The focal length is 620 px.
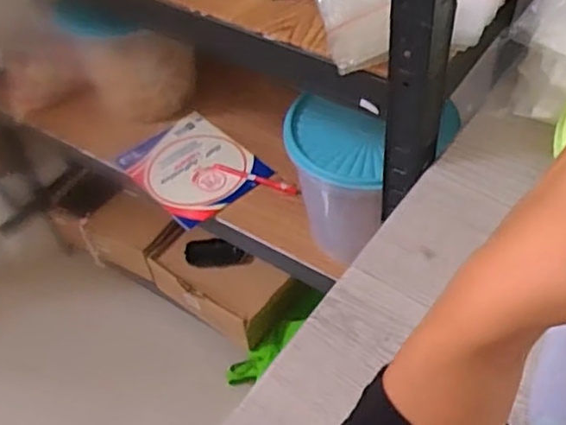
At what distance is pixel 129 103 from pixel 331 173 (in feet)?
1.347

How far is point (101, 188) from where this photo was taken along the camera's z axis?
1264 millimetres

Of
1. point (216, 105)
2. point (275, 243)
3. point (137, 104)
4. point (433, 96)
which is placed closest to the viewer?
point (433, 96)

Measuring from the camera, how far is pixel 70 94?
42.83 inches

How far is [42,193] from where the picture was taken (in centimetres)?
156.4

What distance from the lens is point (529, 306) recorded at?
21.0 centimetres

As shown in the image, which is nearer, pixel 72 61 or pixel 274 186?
pixel 274 186

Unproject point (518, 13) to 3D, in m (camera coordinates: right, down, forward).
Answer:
(0.237, -0.200, 0.617)

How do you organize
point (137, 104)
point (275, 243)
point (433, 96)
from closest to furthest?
point (433, 96) → point (275, 243) → point (137, 104)

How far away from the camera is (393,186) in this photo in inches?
24.72

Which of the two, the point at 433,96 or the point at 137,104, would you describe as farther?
the point at 137,104

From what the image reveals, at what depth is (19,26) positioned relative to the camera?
1062 mm

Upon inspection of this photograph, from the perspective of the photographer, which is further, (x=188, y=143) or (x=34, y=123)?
(x=34, y=123)

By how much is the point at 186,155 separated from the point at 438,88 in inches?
21.46

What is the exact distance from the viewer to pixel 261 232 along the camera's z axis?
89.9 cm

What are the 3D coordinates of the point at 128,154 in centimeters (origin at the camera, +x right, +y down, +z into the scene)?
(-25.1, -9.5, 102.4)

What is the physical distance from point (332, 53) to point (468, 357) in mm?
370

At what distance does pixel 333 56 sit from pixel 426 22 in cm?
9.3

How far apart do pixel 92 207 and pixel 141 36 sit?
1.514ft

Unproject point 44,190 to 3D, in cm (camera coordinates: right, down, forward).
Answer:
(-58.5, -5.4, 155.6)

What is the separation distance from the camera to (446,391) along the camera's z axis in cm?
23.7

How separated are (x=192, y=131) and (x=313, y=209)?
0.978 feet

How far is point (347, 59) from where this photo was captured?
20.95 inches
